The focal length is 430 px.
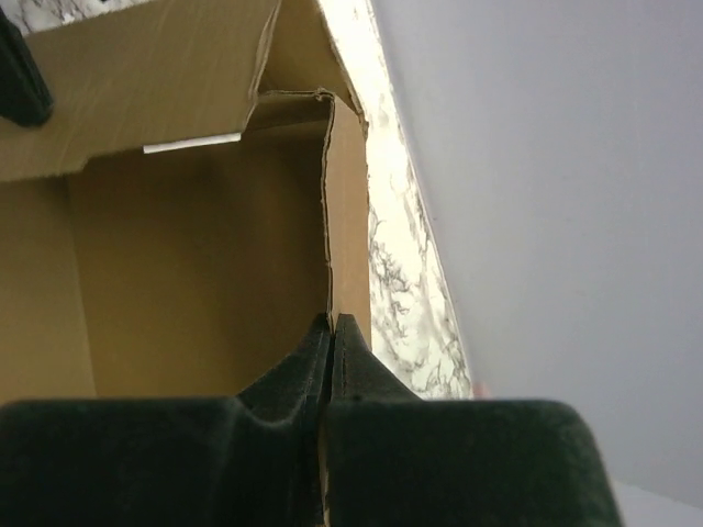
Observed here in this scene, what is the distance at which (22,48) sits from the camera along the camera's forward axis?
0.124m

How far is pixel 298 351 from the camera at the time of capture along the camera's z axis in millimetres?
105

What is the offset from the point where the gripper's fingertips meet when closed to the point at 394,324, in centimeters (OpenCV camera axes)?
(5.3, 4.9, 36.3)

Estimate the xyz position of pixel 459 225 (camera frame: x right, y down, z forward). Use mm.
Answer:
(133, -52, 548)

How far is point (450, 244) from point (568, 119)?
20.9cm

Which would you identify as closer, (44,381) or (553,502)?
(553,502)

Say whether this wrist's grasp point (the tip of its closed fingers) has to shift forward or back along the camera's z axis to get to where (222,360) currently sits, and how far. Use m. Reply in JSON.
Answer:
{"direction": "forward", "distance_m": 0.082}

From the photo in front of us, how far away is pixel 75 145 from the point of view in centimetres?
13.3

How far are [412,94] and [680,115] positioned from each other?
10.34 inches

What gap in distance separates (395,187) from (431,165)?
60 millimetres

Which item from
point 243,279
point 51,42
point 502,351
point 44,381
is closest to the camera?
point 51,42

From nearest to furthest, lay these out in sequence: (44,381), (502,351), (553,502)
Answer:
(553,502), (44,381), (502,351)

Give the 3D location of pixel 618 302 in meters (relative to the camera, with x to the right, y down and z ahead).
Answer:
(0.289, 0.039, 0.466)

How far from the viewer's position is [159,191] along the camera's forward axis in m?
0.229

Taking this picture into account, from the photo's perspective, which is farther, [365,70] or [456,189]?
[456,189]

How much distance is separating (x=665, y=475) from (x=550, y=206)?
0.379m

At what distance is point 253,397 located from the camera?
0.253ft

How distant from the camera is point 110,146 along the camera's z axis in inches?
5.01

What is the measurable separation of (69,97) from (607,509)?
6.87 inches

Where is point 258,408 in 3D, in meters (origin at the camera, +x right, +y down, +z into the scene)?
(-0.016, 0.024, 0.071)

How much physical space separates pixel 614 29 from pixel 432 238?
290mm

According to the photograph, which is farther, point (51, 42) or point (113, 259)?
point (113, 259)

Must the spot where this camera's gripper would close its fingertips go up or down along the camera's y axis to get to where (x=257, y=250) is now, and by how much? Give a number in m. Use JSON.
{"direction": "up", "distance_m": 0.027}

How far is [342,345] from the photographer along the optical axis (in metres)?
0.109

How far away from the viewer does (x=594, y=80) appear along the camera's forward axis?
384 mm

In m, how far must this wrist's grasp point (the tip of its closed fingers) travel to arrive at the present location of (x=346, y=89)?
0.092

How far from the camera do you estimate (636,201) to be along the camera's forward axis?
1.341 ft
